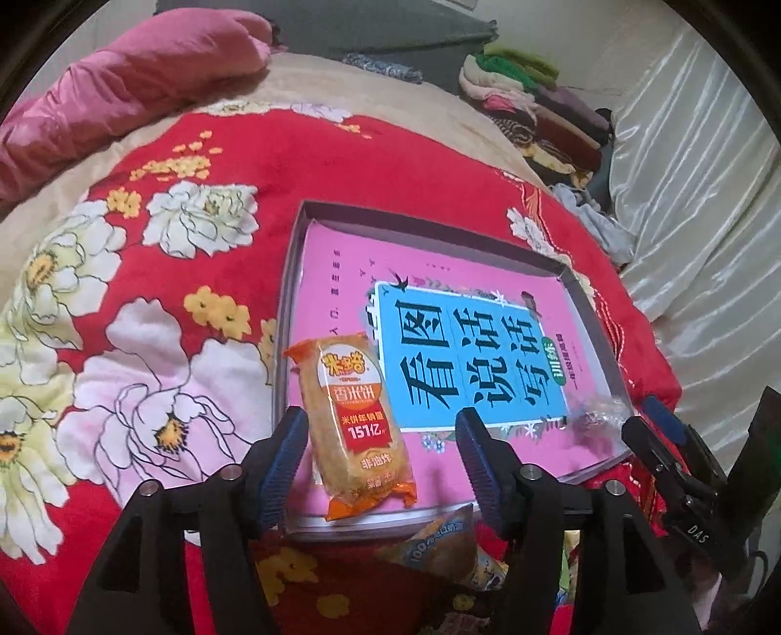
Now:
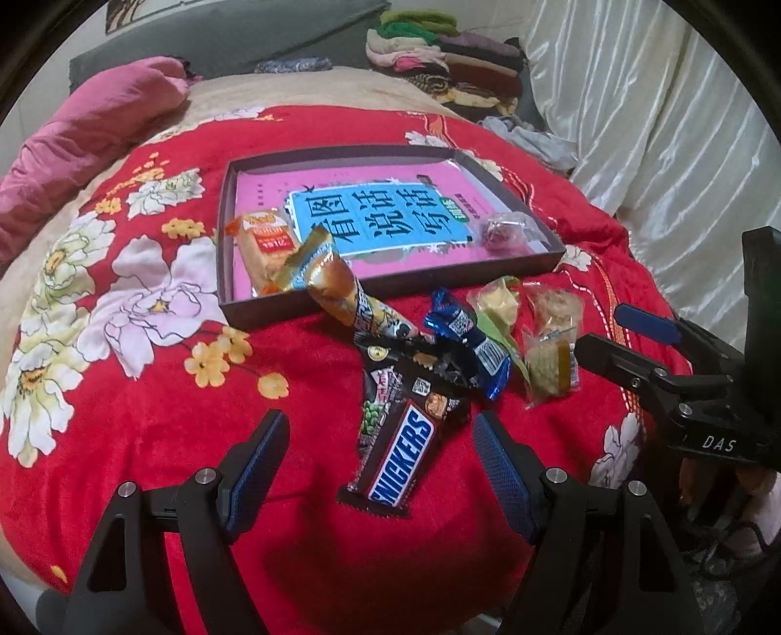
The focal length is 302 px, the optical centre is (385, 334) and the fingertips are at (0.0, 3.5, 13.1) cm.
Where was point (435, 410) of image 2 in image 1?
out of view
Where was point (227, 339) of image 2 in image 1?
[286, 563]
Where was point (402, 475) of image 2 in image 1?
out of view
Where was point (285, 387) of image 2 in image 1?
[346, 606]
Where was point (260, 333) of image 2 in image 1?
[329, 556]
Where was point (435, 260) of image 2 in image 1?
[529, 450]
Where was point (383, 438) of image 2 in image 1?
out of view
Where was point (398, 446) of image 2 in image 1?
out of view
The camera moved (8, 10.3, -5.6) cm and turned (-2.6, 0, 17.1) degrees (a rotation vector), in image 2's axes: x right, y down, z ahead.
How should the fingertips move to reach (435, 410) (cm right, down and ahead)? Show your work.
Same point in image 1: out of view, so can't triangulate
Estimated depth ≈ 14.2 cm
Right of the camera = (x - centre x) * depth / focal length = (435 - 385) * 14.2 / 302 = 2.4 cm
Down from the camera = (y - centre y) * depth / focal length = (410 - 334) * 14.2 / 302 = 3.6 cm
Offset = (right, down, depth) - fingertips = (2.4, 3.6, 14.2) - (0.0, 3.5, 13.1) = (2.4, 0.1, 1.1) cm
Between the fingers? maybe
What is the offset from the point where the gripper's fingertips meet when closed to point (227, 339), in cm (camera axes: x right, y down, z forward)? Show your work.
Same point in image 1: (286, 563)
Lens distortion: too large to triangulate
Estimated depth ≈ 16.2 cm
Right of the camera ≈ -9.3 cm
Down from the camera ≈ 0.3 cm
Offset = (right, down, depth) - fingertips = (-9.3, 0.3, 16.2) - (0.0, 3.5, 13.1) = (-9.3, -3.2, 3.1) cm
Between the fingers? no
